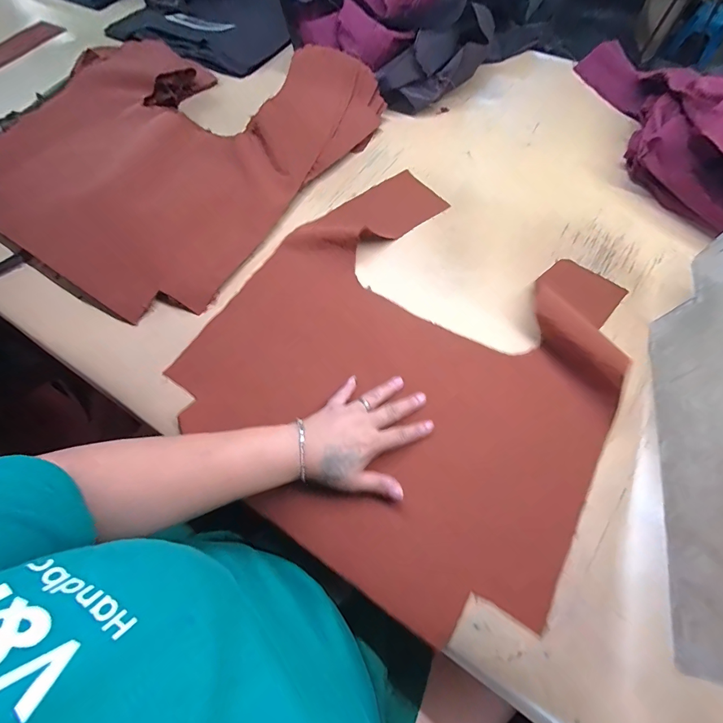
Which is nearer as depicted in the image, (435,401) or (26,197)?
(435,401)

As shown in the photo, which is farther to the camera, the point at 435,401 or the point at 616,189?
the point at 616,189

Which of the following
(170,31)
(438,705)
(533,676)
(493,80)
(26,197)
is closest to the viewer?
(533,676)

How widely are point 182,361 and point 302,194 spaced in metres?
0.30

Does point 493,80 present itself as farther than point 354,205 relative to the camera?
Yes

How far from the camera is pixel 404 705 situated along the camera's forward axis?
0.38 metres

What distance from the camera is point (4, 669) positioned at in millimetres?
135

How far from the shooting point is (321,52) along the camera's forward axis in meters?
0.57

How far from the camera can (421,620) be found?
0.32 metres

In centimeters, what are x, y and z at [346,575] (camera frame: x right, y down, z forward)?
(-1.4, 19.8, 33.7)

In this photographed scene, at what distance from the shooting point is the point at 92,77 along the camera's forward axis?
63.8 centimetres

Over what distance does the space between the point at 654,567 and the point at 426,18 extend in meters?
0.74

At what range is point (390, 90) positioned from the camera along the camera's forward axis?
59.5 centimetres

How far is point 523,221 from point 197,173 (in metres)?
0.46

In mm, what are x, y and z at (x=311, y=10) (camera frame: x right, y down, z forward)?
(-82, -579, 602)

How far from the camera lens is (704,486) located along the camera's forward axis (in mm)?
299

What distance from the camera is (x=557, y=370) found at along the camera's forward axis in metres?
0.41

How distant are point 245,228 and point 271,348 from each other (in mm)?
184

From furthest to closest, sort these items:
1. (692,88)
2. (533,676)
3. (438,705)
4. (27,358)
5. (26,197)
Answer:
(27,358) > (26,197) > (692,88) > (438,705) > (533,676)

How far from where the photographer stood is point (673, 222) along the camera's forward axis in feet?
1.65

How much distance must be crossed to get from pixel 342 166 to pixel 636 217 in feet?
1.43

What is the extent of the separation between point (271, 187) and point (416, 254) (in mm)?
235

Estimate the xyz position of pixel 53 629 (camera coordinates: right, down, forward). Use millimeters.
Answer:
(-126, 110, 149)
